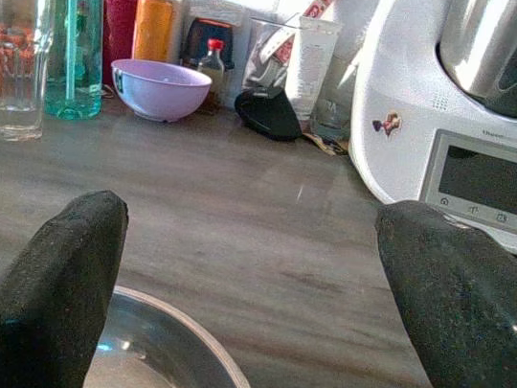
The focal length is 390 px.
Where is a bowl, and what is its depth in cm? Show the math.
Pixel: (163, 91)
Edges: (114, 84), (204, 98)
Span in pixels = sqrt((204 - 114)^2 + (98 - 84)^2) = 91 px
Real span: about 12.2 cm
Depth = focal length * real span / span in pixels = 390 * 12.2 / 91 = 52.3 cm
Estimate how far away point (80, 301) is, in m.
0.070
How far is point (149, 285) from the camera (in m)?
0.248
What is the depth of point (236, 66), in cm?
65.3
